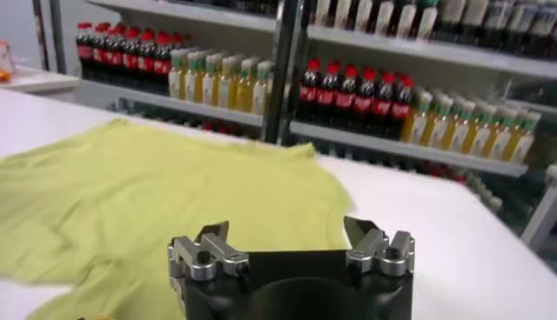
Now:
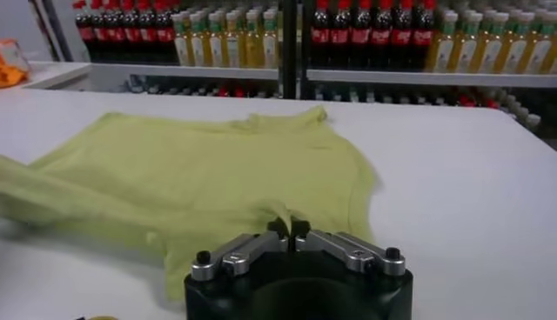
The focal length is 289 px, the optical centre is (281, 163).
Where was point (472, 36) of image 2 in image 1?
[443, 118]
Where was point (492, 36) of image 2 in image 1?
[460, 121]
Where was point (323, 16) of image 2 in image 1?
[312, 77]
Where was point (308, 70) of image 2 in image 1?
[292, 123]
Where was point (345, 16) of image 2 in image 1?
[332, 80]
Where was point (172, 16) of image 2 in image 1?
[172, 52]
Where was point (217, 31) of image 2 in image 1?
[211, 72]
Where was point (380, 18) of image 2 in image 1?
[364, 87]
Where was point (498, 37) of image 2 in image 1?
[466, 123]
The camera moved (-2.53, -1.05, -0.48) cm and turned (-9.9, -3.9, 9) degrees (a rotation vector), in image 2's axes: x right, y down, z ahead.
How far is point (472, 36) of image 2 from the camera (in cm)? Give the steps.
Same point in image 1: (443, 118)
Lens distortion: small
Corrected for the turn = (443, 118) rotated by (9.9, 3.9, -9) degrees = (465, 32)
Parallax in x = 465 − 472 = -7 px, too small to triangulate
Estimated depth ≈ 97.9 cm
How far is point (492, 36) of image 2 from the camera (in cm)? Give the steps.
Same point in image 1: (460, 121)
Lens distortion: small
Corrected for the turn = (460, 121) rotated by (9.9, 3.9, -9) degrees = (485, 32)
Parallax in x = 485 − 492 = -7 px, too small to triangulate
Estimated depth ≈ 96.9 cm
